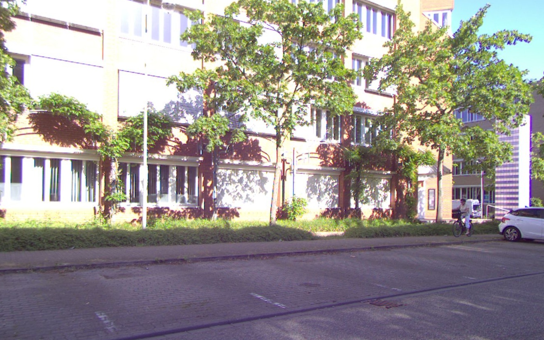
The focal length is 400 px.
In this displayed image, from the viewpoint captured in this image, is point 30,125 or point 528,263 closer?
point 528,263

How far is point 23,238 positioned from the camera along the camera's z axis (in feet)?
32.2

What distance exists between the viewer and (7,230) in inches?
385

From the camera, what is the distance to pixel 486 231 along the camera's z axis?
22.0m

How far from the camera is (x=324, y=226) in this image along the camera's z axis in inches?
844

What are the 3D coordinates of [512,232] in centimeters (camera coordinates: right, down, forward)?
(998, 253, 1795)

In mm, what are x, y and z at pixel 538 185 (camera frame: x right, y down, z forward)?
(33075, 2052, 54377)

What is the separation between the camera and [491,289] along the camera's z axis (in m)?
7.66

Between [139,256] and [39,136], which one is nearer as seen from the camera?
[139,256]

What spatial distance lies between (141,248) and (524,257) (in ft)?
35.4

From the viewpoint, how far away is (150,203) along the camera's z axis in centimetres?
1734

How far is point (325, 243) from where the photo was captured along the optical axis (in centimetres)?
1309

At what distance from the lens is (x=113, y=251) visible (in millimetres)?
9602

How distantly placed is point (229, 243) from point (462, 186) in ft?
190

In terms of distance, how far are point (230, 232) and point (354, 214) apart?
11.6 metres

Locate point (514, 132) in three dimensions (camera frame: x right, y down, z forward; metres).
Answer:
(18.56, -2.71, 33.73)

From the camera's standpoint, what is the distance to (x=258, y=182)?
21.1 metres

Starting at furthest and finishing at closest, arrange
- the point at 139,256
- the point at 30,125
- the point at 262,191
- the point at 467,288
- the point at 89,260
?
1. the point at 262,191
2. the point at 30,125
3. the point at 139,256
4. the point at 89,260
5. the point at 467,288

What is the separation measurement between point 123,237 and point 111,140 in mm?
5363

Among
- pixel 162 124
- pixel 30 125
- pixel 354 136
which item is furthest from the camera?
pixel 354 136

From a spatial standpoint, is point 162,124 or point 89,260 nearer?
point 89,260

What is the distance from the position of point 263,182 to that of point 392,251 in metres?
9.90

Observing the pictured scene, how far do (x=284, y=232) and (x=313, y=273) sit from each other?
653 cm
